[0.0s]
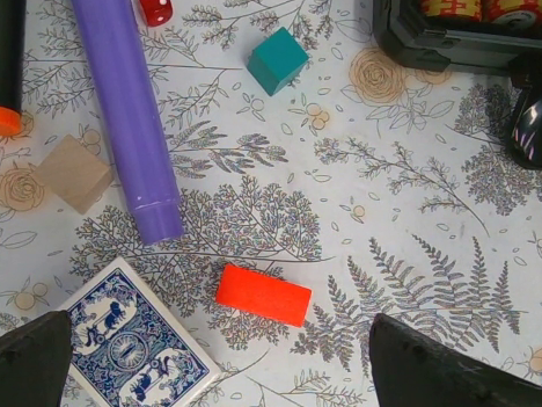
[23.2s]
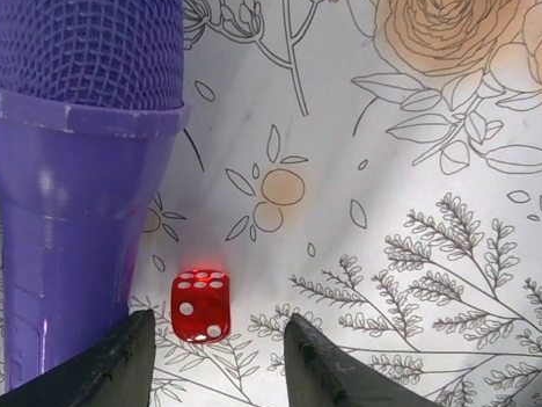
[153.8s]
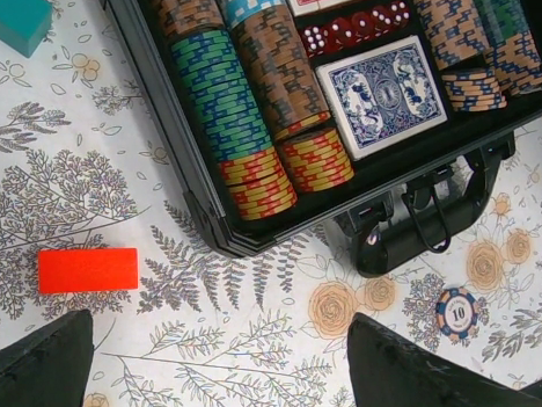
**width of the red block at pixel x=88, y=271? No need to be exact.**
roughly 1 in

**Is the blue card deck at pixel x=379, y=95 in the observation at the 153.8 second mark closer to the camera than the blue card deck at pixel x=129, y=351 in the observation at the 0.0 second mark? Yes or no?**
no

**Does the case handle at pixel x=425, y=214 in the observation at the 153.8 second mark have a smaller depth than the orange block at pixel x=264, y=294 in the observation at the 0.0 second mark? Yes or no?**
no

